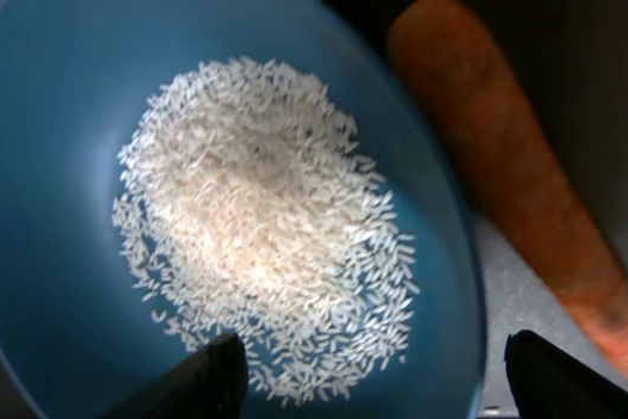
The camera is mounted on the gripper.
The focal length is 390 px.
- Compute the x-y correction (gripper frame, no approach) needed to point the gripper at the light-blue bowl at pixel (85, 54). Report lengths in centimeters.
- 10.0 centimeters to the left, 6.4 centimeters up
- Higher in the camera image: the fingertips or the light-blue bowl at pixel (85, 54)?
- the light-blue bowl at pixel (85, 54)
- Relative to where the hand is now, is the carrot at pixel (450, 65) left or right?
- right
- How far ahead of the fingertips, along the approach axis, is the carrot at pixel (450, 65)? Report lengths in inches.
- 1.4 inches
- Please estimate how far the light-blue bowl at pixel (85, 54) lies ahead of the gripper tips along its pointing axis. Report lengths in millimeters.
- 74 millimeters
